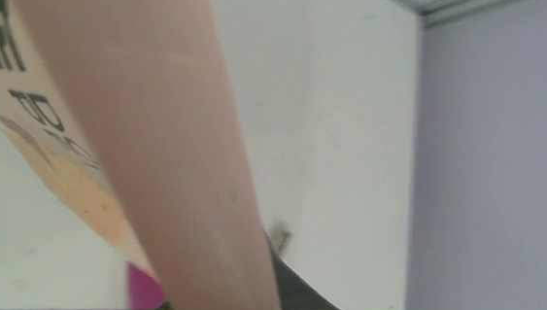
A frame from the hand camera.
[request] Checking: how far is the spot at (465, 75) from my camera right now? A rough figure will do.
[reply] 62 centimetres
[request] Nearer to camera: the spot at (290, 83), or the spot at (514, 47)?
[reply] The spot at (290, 83)
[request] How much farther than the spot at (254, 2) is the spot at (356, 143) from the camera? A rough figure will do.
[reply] 9 centimetres
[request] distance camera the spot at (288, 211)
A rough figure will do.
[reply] 45 centimetres
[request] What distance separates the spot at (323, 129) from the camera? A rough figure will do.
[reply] 50 centimetres
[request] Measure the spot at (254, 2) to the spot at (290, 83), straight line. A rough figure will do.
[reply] 9 centimetres
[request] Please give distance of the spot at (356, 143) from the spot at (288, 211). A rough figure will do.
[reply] 14 centimetres
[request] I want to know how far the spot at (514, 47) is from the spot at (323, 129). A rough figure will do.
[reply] 29 centimetres
